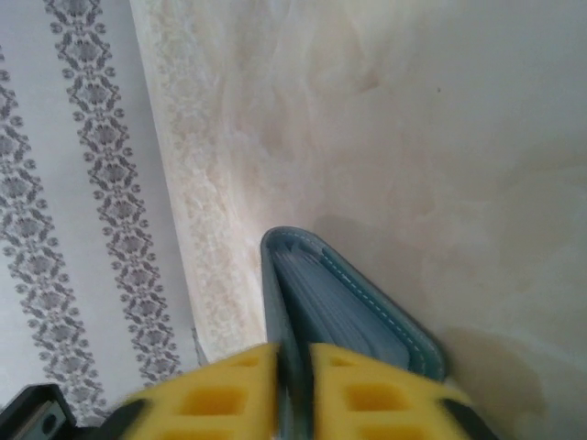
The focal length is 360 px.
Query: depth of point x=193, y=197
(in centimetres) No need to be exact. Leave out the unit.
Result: 36
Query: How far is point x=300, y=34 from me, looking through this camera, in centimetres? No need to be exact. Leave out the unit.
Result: 12
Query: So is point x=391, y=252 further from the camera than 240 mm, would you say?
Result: No.
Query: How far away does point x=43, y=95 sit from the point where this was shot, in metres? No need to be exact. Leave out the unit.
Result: 0.51
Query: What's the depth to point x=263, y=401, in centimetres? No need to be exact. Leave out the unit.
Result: 6
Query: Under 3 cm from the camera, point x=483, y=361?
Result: No.
